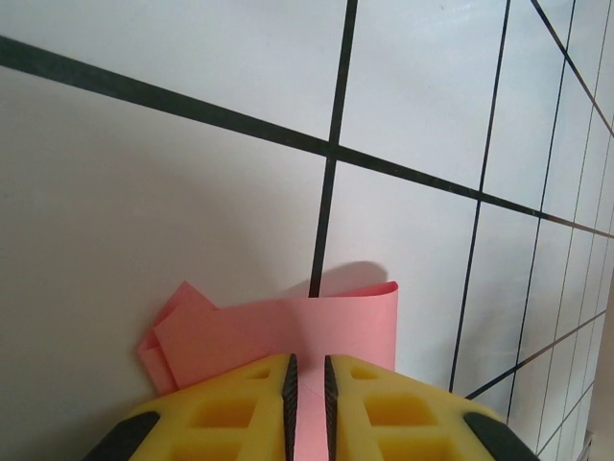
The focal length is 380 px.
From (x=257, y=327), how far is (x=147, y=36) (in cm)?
6.2

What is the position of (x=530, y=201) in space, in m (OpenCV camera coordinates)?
(0.132, -0.018, 0.220)

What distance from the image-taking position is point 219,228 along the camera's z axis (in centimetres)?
7.8

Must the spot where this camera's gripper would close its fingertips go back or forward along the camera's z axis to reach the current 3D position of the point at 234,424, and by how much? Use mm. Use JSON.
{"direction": "back", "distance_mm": 22}

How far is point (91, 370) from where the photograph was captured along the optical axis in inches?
2.54

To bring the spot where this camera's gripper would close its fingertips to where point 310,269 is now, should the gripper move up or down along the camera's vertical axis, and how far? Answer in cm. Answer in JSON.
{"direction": "up", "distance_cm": 2.5}

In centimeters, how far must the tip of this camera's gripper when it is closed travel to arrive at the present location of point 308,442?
2.6

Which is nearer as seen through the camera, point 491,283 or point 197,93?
point 197,93

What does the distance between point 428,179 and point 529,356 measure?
0.20 m

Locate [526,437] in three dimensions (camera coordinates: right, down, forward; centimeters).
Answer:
(16.9, 15.7, 28.8)

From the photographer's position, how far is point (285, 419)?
7.4 centimetres

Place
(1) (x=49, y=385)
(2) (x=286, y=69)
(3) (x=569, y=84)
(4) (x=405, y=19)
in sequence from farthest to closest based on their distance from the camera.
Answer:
1. (3) (x=569, y=84)
2. (4) (x=405, y=19)
3. (2) (x=286, y=69)
4. (1) (x=49, y=385)

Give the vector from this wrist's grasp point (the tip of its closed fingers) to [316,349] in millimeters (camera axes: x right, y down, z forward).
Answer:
(1, -3, 8)

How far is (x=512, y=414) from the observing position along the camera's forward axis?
254 millimetres

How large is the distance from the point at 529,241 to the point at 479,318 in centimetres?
7.4

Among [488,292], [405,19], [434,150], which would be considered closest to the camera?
[405,19]

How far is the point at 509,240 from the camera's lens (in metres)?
0.20

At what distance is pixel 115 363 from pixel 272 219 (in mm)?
43

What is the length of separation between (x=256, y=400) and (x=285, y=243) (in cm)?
3.7

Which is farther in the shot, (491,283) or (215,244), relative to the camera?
(491,283)

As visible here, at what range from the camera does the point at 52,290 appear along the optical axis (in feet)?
0.19

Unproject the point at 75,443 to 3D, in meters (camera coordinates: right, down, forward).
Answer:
(-0.039, 0.036, 0.064)

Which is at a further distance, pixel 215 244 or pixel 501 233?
pixel 501 233

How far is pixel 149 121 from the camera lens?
0.07 metres

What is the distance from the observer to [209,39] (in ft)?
0.23

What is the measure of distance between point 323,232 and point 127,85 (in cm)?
5.7

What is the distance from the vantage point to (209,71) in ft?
0.24
